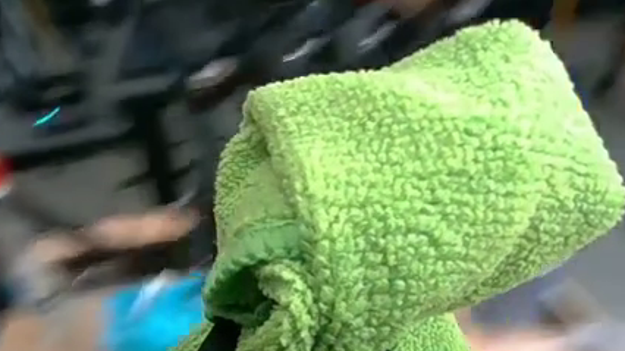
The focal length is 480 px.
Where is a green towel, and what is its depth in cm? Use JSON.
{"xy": [420, 181], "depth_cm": 7.7}
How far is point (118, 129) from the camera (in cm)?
108.1
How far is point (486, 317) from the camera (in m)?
0.560
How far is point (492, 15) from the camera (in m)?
2.077
